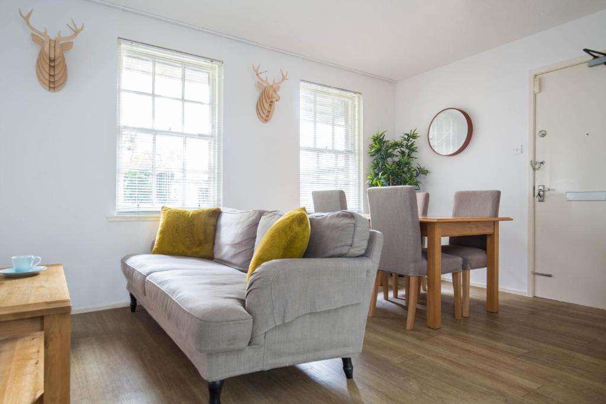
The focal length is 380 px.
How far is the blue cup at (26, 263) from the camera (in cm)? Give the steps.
Opposite edges: (12, 263), (41, 260)
Real size ≈ 15.4 cm
Apparent size = √((41 − 12)² + (263 − 260)²) = 29 px
Depth = focal length × real size ÷ apparent size = 380 × 15.4 ÷ 29 = 201.8 cm
